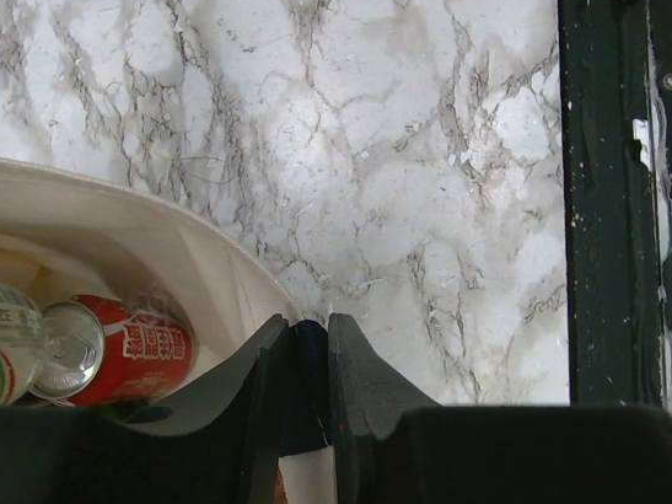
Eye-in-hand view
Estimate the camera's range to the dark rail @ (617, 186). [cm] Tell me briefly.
Close to 36.4 cm.

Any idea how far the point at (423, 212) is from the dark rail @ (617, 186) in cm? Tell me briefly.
Best guess: 14.7 cm.

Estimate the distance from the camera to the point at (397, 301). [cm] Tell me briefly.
36.5 cm.

